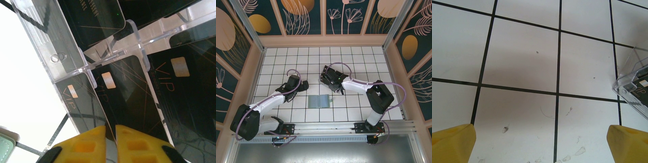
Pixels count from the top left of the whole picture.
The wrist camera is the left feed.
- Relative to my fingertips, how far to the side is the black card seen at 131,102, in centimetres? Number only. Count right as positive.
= +1.4
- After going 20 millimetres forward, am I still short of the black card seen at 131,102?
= no
